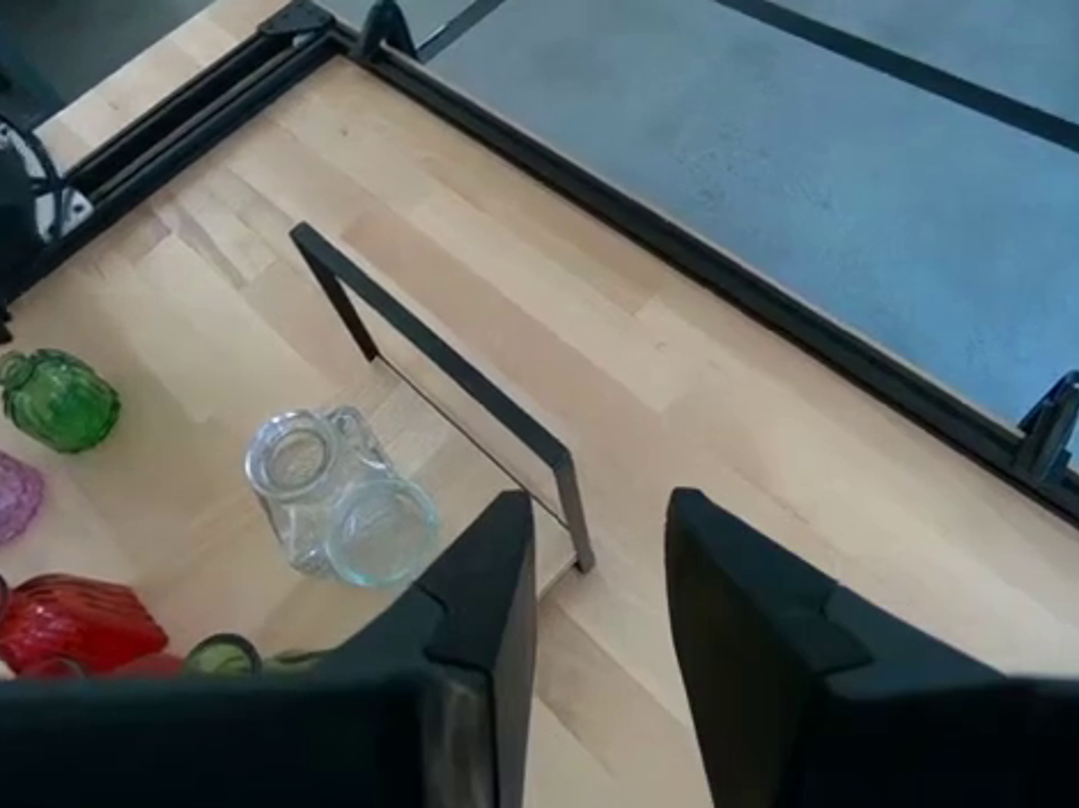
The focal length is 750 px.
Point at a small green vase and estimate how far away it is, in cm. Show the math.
Position in the image: (58, 402)
Opposite edges: (31, 434), (75, 358)
Apparent size = sqrt((75 - 31)**2 + (434 - 358)**2) = 88 px
True size ~ 6.3 cm
Distance from the camera = focal length * true size / apparent size = 750 * 6.3 / 88 = 53.7 cm
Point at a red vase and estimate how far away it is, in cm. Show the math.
Position in the image: (70, 618)
Opposite edges: (50, 661), (53, 573)
Apparent size = sqrt((53 - 50)**2 + (661 - 573)**2) = 88 px
True size ~ 4.7 cm
Distance from the camera = focal length * true size / apparent size = 750 * 4.7 / 88 = 40.1 cm
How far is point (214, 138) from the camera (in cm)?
70.9
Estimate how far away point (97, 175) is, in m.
0.692
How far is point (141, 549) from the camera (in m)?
0.525
